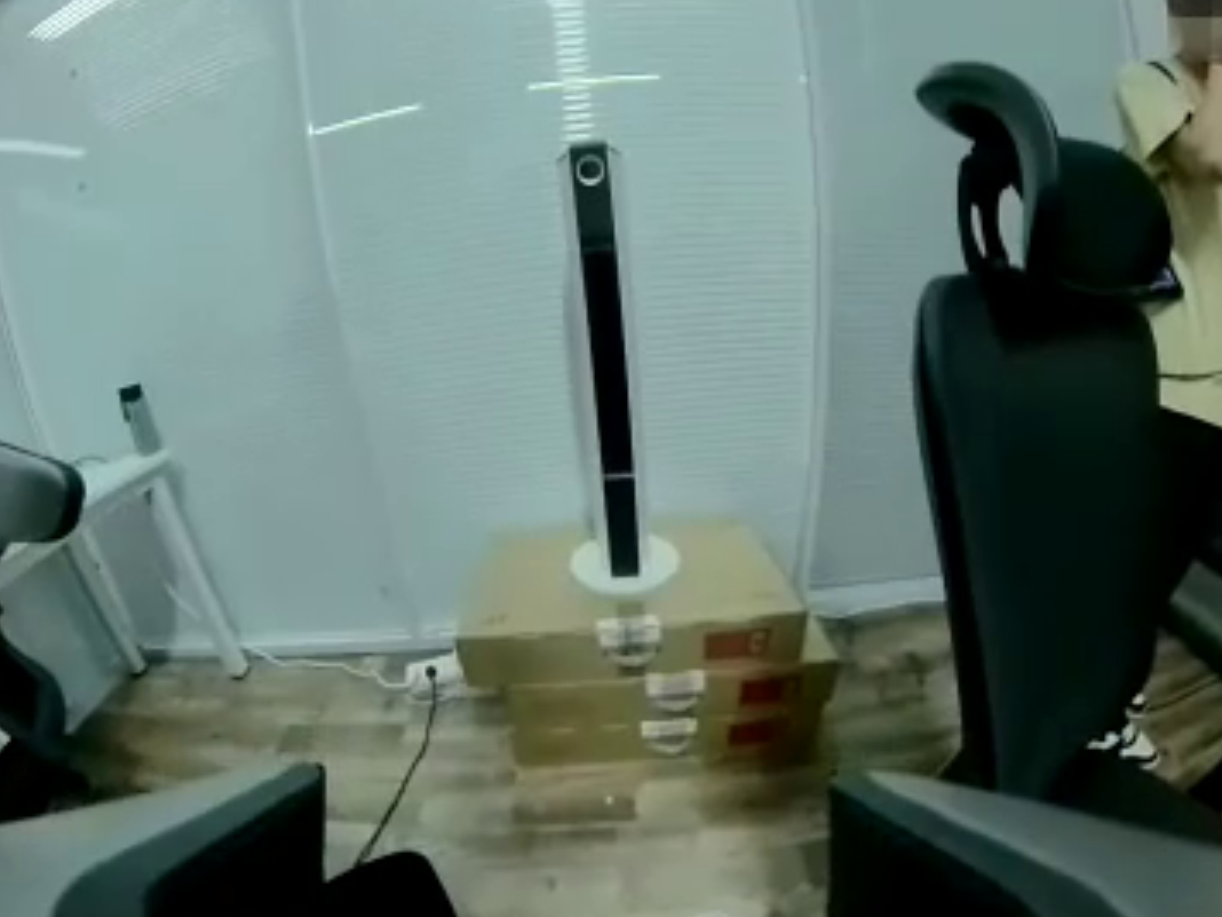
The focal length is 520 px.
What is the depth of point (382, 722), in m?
1.309
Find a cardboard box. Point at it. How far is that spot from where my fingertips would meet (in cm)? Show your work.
Where the fingertips would meet: pixel (531, 768), depth ≈ 10.7 cm
Cardboard box: pixel (537, 626), depth ≈ 99.7 cm
Forward = object depth - fingertip depth = 99.7 - 10.7 = 89.0 cm
Right of the fingertips ≈ -4.4 cm
Down from the fingertips ≈ 14.8 cm
Distance = sqrt(forward^2 + right^2 + down^2) = sqrt(89.0^2 + (-4.4)^2 + 14.8^2) = 90.3 cm
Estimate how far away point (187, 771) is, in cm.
116.9
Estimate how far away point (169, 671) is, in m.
1.554
